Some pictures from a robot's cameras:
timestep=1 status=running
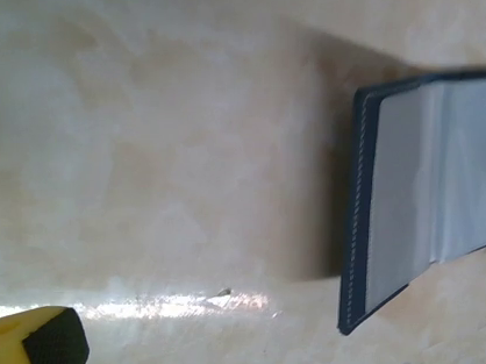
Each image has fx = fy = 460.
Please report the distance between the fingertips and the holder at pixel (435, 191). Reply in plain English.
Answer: The distance separating the holder at pixel (435, 191) from the fingertips is 0.155 m.
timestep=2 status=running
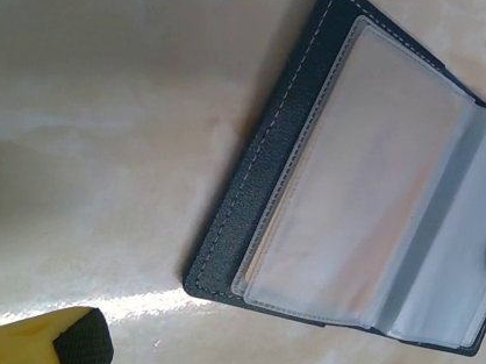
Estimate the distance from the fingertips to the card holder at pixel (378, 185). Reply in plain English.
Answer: Straight-line range from the fingertips to the card holder at pixel (378, 185): 0.075 m.
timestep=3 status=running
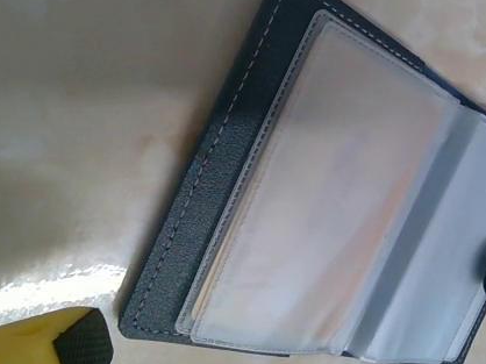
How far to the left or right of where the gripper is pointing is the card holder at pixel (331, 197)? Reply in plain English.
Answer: Lining my fingers up with the card holder at pixel (331, 197) takes a sideways move of 0.008 m right.
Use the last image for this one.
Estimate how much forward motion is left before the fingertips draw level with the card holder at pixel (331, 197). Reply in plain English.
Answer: Looking down the gripper's axis, the fingertips are behind the card holder at pixel (331, 197) by 0.049 m.
